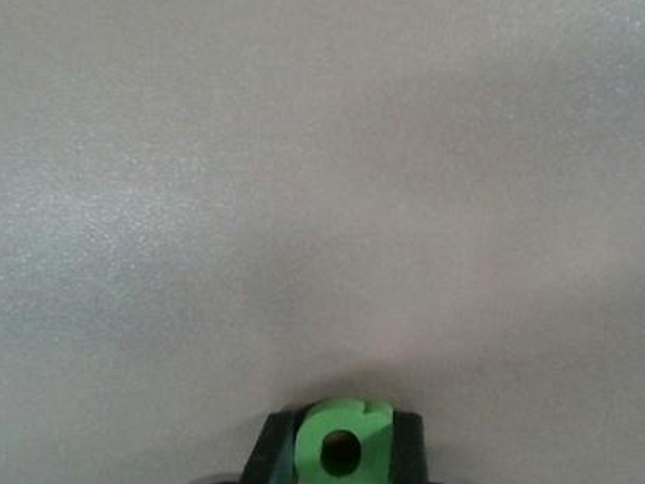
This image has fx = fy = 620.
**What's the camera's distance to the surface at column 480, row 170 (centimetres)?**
14.3 cm.

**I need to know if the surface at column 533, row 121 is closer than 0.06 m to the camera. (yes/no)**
No.

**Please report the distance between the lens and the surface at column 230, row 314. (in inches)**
6.2 in.

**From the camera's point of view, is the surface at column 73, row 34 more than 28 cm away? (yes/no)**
No.

